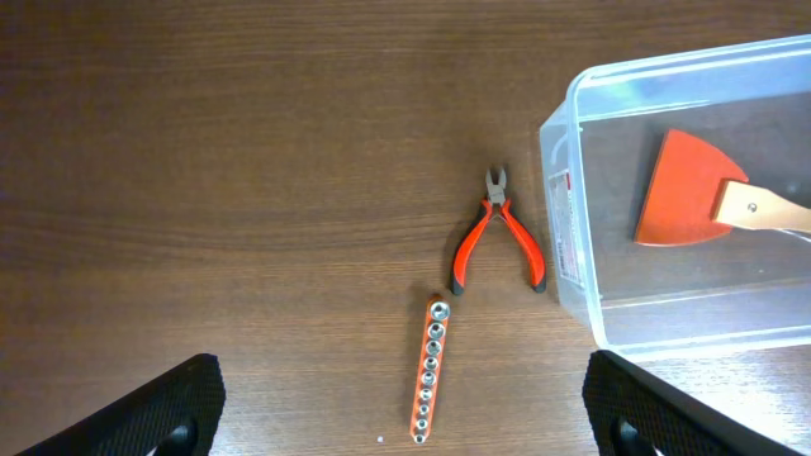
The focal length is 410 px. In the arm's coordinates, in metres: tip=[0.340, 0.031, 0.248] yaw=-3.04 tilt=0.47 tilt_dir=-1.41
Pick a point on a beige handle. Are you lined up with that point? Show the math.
Beige handle: pixel (753, 209)
Going straight down, the gripper lands at: (415, 272)
Offset right in the image ≈ 0.277 m
Offset up in the image ≈ 0.055 m
Image right, in the arm's axes = (cos(yaw), sin(yaw)) = (cos(-3.04), sin(-3.04)) = (-0.995, -0.101)
Image up, in the arm's axes = (-sin(yaw), cos(yaw)) = (0.101, -0.995)
Move = offset right × image right + offset up × image up = 0.277 × (-0.995, -0.101) + 0.055 × (0.101, -0.995) = (-0.270, -0.083) m
New position = tip + move = (0.340, 0.031) + (-0.270, -0.083) = (0.070, -0.052) m
Distance to move = √((-0.270)² + (-0.083)²) = 0.282 m
Lined up (within 0.02 m)? 0.282 ≥ 0.02, so no
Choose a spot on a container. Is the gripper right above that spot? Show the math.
Container: pixel (705, 298)
Going straight down, the gripper lands at: (415, 272)
Offset right in the image ≈ 0.251 m
Offset up in the image ≈ -0.021 m
Image right, in the arm's axes = (cos(yaw), sin(yaw)) = (cos(-3.04), sin(-3.04)) = (-0.995, -0.101)
Image up, in the arm's axes = (-sin(yaw), cos(yaw)) = (0.101, -0.995)
Move = offset right × image right + offset up × image up = 0.251 × (-0.995, -0.101) + (-0.021) × (0.101, -0.995) = (-0.252, -0.004) m
New position = tip + move = (0.340, 0.031) + (-0.252, -0.004) = (0.088, 0.027) m
Distance to move = √((-0.252)² + (-0.004)²) = 0.252 m
Lined up (within 0.02 m)? 0.252 ≥ 0.02, so no
